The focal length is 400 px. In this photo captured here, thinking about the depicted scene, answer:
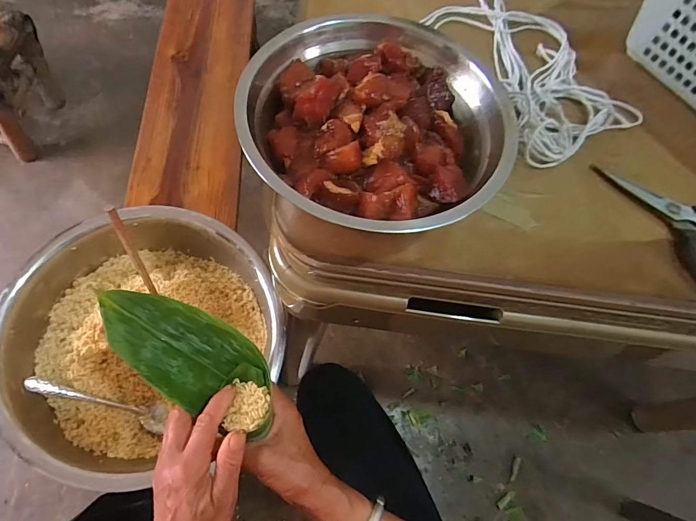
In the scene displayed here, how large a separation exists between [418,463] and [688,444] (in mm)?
708

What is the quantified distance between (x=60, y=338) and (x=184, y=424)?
0.247m

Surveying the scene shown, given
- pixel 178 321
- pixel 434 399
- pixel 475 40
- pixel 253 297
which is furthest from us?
pixel 434 399

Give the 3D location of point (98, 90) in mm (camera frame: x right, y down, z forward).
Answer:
(-882, -596, 1339)

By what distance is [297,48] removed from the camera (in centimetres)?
34.1

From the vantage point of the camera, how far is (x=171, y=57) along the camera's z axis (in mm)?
771

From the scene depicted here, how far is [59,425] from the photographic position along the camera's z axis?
0.434 m

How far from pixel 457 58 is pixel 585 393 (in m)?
1.007

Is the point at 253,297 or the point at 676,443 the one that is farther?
the point at 676,443

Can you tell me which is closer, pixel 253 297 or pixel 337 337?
pixel 253 297

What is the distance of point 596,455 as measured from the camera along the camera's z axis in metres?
1.052

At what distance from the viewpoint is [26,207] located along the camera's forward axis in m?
1.093

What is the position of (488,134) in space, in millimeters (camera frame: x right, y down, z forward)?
(111, -101, 340)

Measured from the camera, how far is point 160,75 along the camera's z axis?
750mm

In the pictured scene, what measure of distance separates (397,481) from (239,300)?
313 millimetres

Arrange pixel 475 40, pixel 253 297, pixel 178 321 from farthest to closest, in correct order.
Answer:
pixel 253 297, pixel 475 40, pixel 178 321

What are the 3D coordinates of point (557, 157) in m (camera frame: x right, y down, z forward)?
(0.193, -0.095, 0.398)

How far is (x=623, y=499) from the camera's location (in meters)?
1.025

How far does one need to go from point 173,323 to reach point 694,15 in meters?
0.566

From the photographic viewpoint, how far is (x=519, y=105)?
0.420 metres

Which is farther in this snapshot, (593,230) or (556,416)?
(556,416)

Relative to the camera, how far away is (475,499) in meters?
0.970

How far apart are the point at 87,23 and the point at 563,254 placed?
1.845 metres
